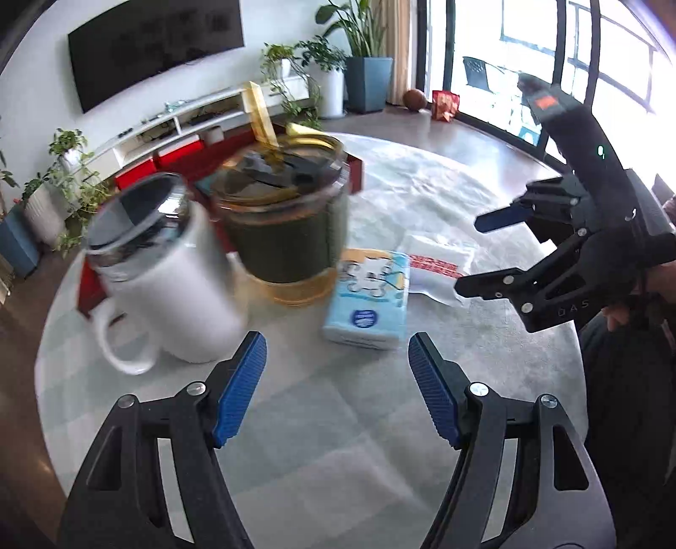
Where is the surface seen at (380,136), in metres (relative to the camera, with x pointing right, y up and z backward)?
(0.307, 0.928, -1.626)

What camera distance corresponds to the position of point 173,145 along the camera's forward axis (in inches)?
56.99

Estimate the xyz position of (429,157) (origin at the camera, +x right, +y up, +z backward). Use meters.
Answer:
(0.154, 0.186, -0.384)

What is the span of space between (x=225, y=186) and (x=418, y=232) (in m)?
0.195

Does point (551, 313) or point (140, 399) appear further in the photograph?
point (140, 399)

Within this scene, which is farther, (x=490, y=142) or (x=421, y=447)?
(x=490, y=142)

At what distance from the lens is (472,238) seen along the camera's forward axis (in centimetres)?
25.4

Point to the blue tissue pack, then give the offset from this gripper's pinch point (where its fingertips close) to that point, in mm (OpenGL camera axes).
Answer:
(369, 297), offset (23, 16, -50)

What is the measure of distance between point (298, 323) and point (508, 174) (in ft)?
5.784

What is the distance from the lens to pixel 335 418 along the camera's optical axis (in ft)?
0.490

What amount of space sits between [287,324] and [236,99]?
6.402ft

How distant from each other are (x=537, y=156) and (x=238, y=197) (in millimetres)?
2376

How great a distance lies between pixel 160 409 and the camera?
0.204ft

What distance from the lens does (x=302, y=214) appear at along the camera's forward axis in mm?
128

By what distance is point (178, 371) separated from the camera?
169mm

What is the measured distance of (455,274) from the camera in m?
0.208

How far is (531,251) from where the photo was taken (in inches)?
9.44

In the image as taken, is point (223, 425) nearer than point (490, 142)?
Yes
